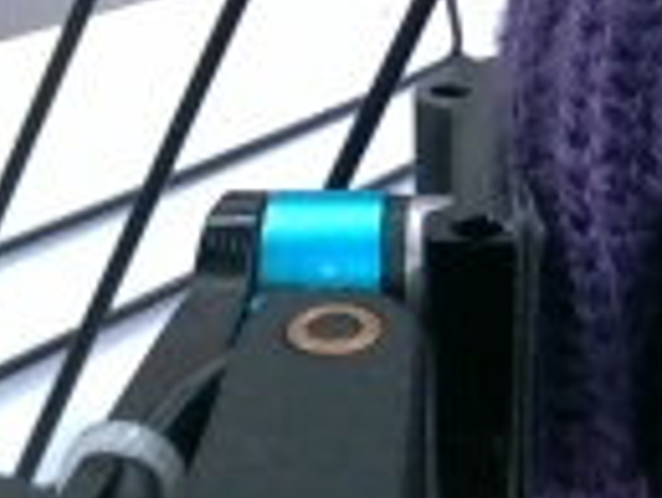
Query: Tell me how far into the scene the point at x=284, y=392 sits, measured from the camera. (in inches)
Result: Roughly 2.6 inches
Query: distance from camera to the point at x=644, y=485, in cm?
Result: Roughly 9.2 centimetres
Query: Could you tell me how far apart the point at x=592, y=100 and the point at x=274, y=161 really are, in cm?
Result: Roughly 20.5 centimetres
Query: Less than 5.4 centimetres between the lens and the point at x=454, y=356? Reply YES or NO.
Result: NO
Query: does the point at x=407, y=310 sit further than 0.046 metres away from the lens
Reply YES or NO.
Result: YES
